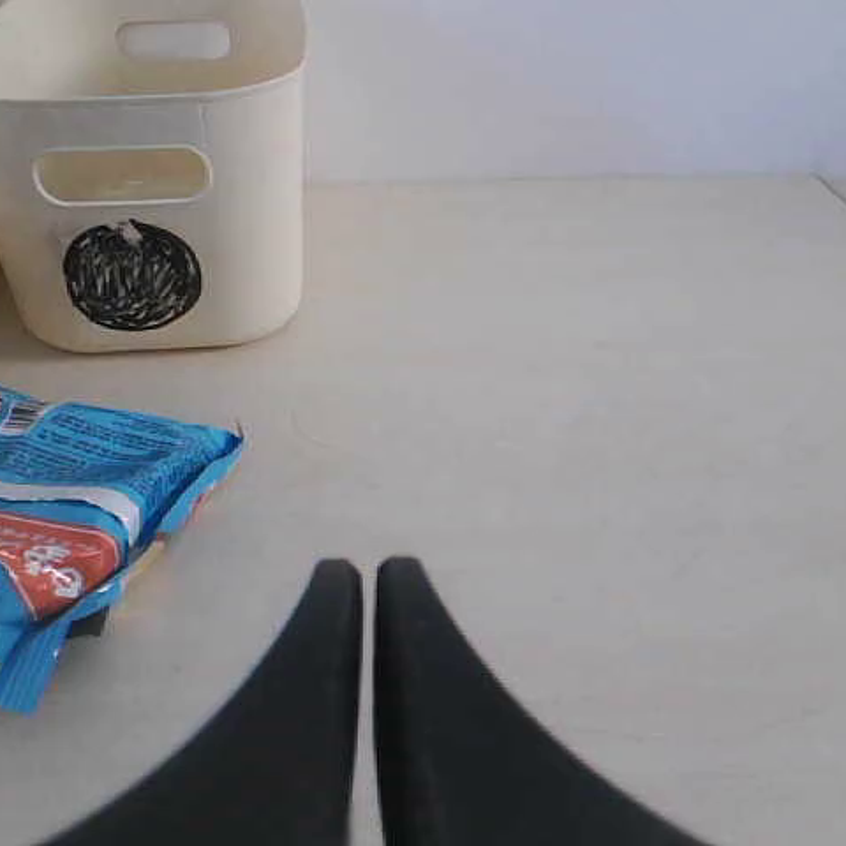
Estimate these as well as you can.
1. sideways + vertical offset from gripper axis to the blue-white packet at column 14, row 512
12.6 cm left, 7.7 cm down
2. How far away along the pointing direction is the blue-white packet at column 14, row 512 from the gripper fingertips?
about 17.4 cm
